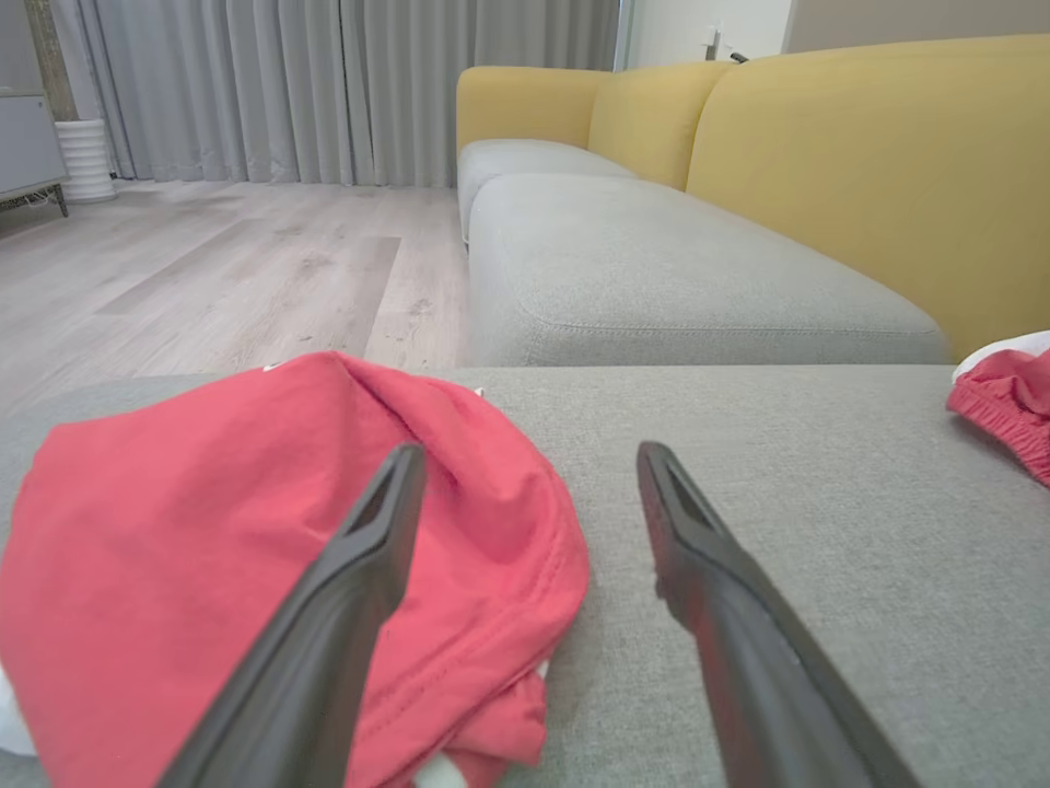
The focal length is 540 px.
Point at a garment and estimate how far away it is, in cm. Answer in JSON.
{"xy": [189, 494], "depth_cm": 16.3}
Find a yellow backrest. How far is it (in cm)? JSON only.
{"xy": [995, 167], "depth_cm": 64.2}
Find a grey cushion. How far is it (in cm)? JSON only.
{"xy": [627, 275], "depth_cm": 64.1}
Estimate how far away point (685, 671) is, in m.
0.173
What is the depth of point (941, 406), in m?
0.345
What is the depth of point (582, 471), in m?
0.260
